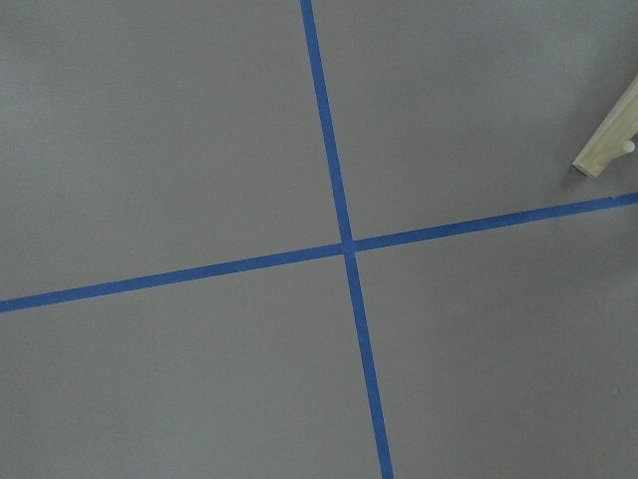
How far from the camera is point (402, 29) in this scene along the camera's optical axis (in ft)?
1.367

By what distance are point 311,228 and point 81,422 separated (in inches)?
10.58

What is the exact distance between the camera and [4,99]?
422 millimetres

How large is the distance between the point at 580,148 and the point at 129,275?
41.8 centimetres

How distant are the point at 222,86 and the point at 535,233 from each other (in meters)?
0.309

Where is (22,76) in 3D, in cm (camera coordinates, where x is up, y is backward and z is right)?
(15.2, -42.2, -27.2)

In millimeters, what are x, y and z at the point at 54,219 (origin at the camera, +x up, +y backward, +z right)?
(20, -418, -239)

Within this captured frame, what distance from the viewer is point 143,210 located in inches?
16.39

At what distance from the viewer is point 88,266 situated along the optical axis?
1.363 feet

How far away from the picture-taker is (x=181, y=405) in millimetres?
410

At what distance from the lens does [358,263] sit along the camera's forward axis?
0.411 metres

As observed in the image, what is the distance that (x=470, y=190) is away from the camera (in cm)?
41.2

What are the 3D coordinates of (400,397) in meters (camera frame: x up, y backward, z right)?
(-0.137, -0.407, 0.071)

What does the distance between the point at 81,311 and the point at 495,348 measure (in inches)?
14.57

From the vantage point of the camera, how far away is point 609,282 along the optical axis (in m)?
0.406

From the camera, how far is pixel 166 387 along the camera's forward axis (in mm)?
411

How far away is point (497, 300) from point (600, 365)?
106 millimetres

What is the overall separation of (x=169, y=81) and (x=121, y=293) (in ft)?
0.645
